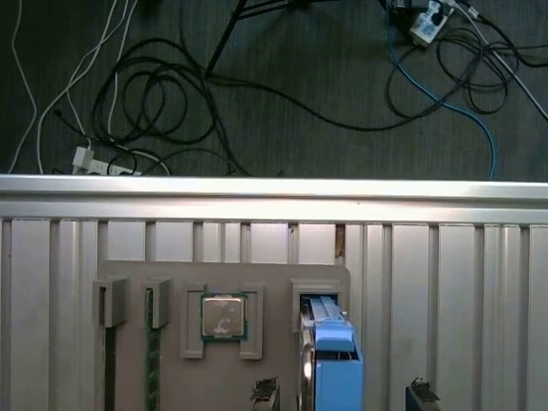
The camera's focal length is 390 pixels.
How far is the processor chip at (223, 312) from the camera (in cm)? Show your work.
Real size ~ 3.5 cm
Opposite edges: (223, 295), (223, 340)
Size in the image = 340 - 295 = 45 px
Distance = focal length * real size / size in the image = 390 * 3.5 / 45 = 30.3 cm
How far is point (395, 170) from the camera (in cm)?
116.5
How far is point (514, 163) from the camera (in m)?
1.175
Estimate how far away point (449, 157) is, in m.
1.169
